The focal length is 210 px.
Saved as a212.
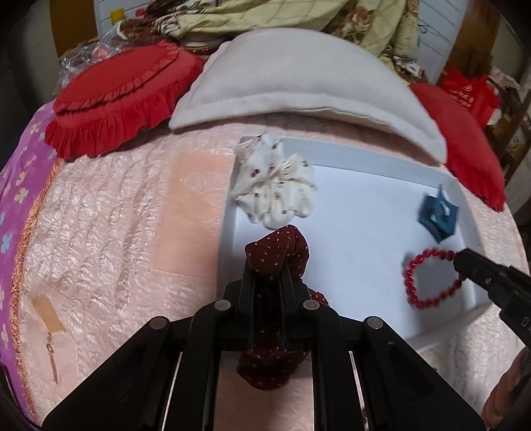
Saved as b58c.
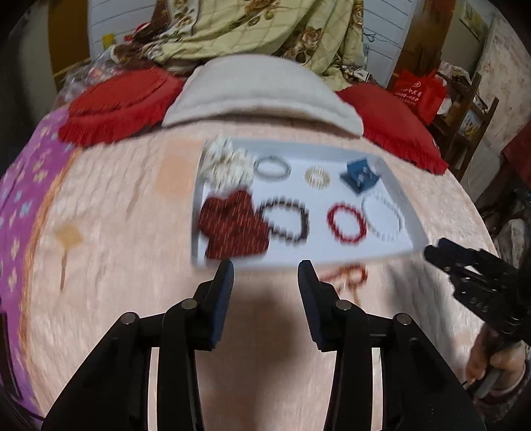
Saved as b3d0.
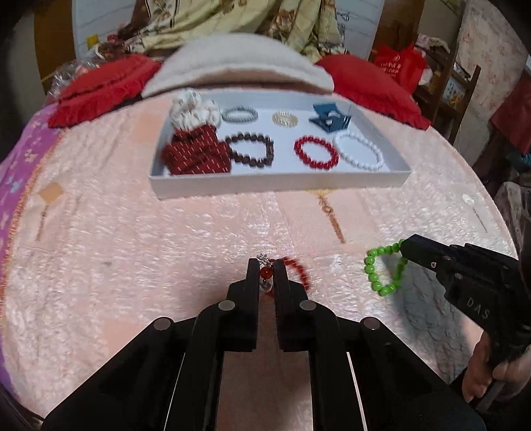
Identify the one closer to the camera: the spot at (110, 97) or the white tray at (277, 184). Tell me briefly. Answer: Should be the white tray at (277, 184).
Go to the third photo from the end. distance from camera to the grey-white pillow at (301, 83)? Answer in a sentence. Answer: The camera is 211 millimeters from the grey-white pillow at (301, 83).
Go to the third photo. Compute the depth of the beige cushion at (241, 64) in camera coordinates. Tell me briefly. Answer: Depth: 347 millimeters.
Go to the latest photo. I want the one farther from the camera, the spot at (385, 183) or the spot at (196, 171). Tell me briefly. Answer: the spot at (385, 183)
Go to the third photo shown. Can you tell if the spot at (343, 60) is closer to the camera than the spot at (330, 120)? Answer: no
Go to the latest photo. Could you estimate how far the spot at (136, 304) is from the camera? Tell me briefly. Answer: 139 millimeters, roughly.
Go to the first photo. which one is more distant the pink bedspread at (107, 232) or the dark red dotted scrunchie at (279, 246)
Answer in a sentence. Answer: The pink bedspread is more distant.
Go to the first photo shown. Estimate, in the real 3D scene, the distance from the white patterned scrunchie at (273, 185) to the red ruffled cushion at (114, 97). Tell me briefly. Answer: 240 millimeters
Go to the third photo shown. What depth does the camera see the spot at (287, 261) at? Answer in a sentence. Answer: It's 181 millimeters away.
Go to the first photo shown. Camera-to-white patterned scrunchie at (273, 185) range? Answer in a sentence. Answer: It's about 172 millimeters away.
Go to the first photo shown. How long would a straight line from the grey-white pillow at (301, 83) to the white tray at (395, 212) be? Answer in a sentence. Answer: I'd say 188 millimeters.
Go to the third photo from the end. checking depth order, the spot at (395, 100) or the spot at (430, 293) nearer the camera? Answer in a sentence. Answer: The spot at (430, 293) is closer.
